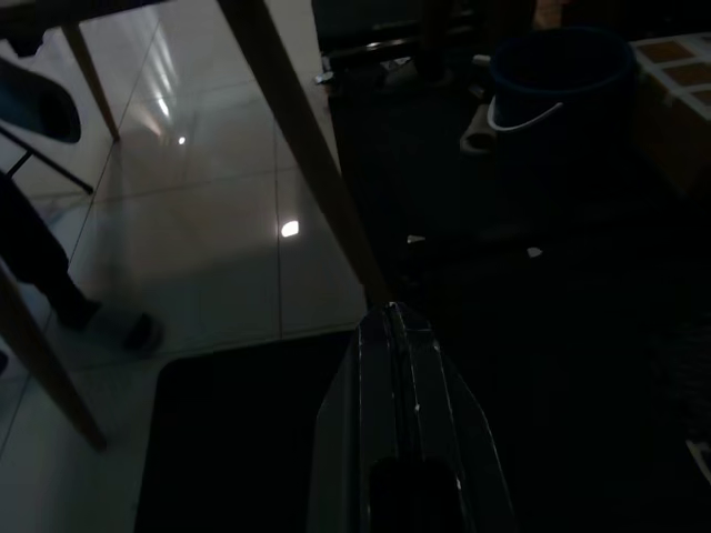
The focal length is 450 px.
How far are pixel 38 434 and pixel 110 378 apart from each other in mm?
162

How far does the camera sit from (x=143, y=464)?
82.4 centimetres

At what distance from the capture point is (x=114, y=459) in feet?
2.749

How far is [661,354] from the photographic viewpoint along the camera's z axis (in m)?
0.806

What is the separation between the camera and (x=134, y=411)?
89.0 cm

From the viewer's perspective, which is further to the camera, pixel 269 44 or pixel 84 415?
pixel 84 415

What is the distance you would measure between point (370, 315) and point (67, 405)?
0.867 metres

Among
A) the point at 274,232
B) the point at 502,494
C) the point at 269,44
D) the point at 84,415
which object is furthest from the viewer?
the point at 274,232

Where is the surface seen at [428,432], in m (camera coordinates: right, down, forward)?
(0.011, 0.025, 0.069)

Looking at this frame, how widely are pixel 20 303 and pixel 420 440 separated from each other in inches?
30.61

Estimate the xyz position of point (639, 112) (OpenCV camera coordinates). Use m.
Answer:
(0.578, -0.322, 0.912)

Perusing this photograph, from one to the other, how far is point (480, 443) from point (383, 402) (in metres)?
0.017

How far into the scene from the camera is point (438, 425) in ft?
0.233

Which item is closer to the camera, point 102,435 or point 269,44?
point 269,44

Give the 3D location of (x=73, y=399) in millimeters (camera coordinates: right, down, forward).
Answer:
(-494, 226, 775)

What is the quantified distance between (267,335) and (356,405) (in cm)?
90.6

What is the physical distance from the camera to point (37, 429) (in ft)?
2.948

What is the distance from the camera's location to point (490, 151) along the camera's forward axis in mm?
1200

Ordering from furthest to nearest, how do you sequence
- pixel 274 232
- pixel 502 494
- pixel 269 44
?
pixel 274 232 > pixel 269 44 > pixel 502 494

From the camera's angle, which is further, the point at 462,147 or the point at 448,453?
the point at 462,147

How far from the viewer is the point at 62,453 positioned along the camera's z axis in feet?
2.818

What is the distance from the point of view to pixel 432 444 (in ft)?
0.223

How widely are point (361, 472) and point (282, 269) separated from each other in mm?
1017
